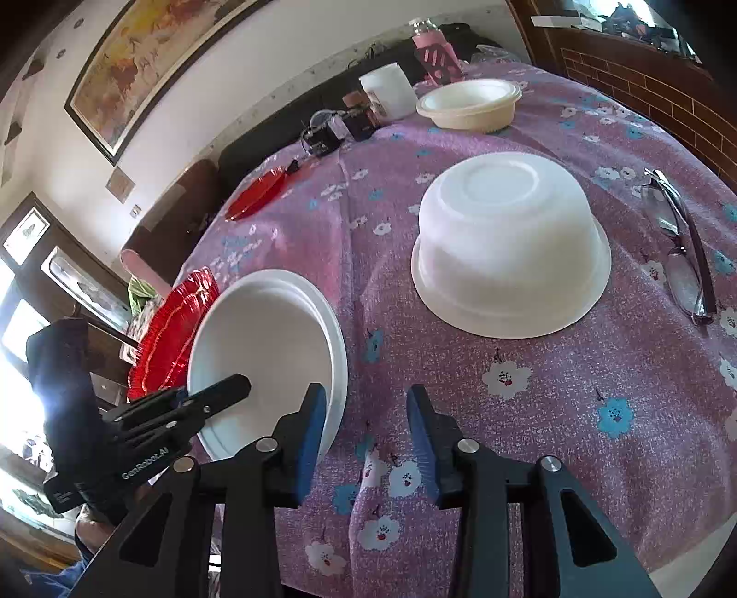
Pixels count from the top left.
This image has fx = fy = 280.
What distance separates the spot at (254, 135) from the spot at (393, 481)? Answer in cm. The distance is about 191.7 cm.
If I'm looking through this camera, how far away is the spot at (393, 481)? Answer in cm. I'd estimate 12.1 cm.
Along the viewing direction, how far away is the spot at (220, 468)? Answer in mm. About 65 mm from the camera.
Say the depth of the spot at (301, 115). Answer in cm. The depth is 130.3 cm.
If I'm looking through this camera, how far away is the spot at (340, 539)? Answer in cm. That's 11.7 cm.
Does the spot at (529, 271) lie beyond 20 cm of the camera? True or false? False.
